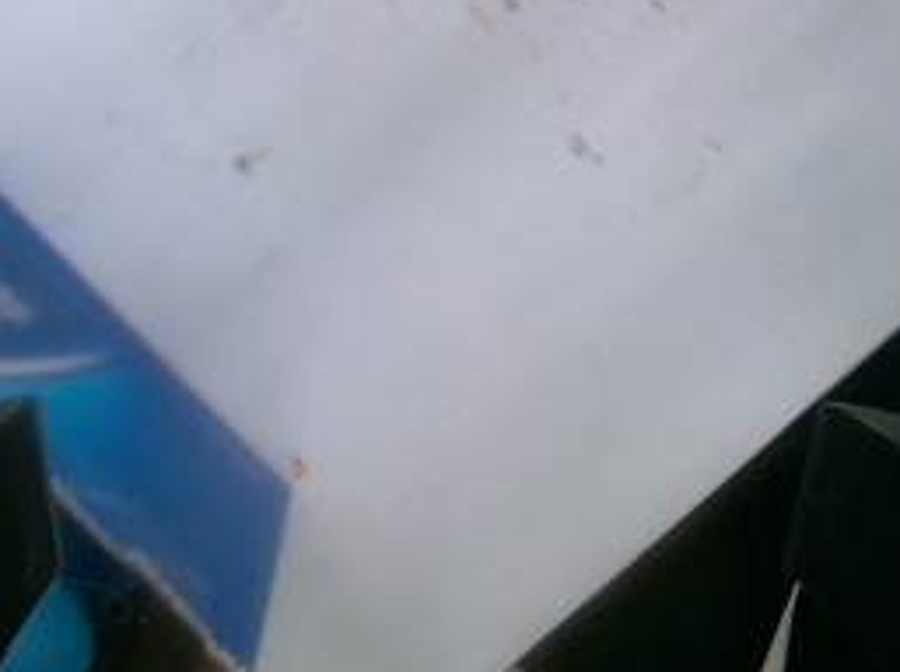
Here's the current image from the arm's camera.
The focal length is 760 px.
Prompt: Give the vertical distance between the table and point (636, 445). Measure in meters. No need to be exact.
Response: 0.00 m

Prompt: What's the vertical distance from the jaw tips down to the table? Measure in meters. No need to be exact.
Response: 0.23 m

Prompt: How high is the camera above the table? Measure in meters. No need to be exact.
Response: 0.34 m

